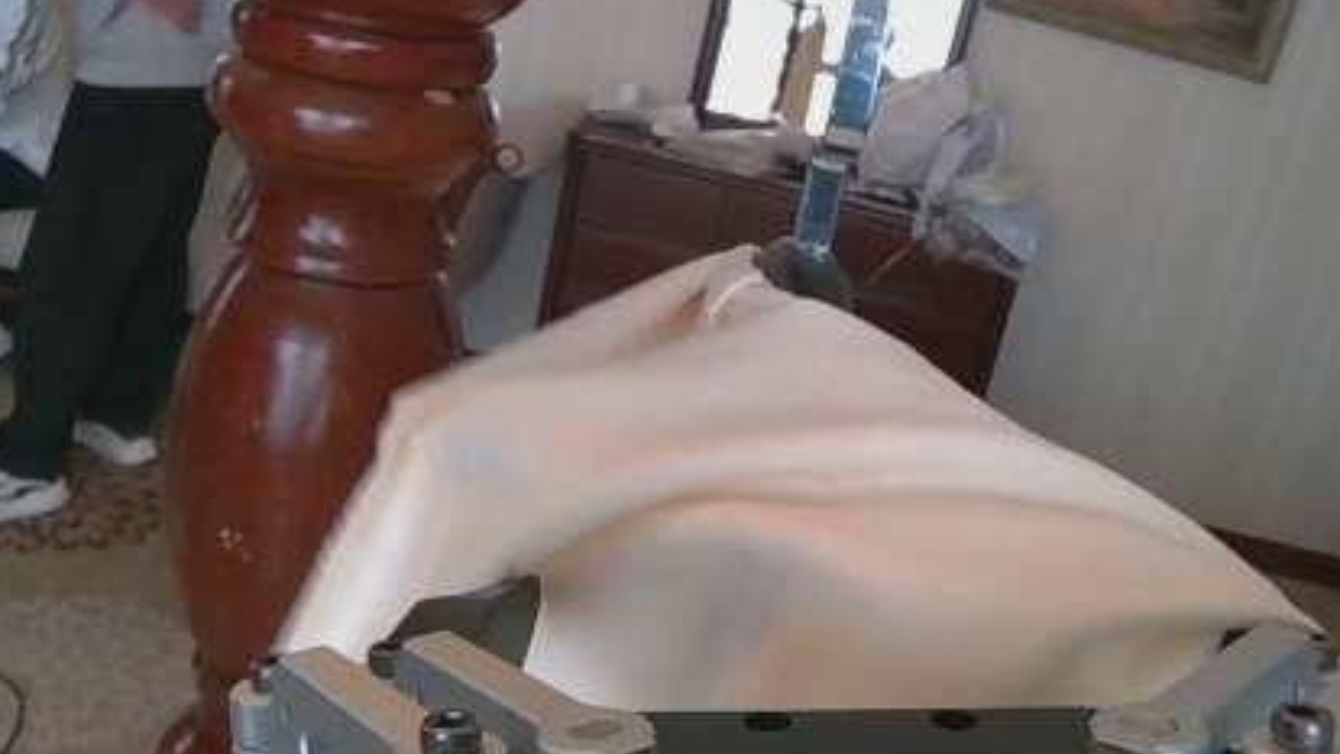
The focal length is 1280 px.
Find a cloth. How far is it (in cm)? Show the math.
Location: (101, 315)
Endpoints: (77, 419), (149, 90)
Apparent span = √((149 - 77)² + (419 - 90)²) = 337 px
Real span ≈ 67.0 cm
Depth = focal length × real span / apparent span = 1280 × 67.0 / 337 = 254.5 cm
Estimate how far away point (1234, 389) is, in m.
3.689
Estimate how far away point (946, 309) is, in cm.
316.2
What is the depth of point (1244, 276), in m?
3.605
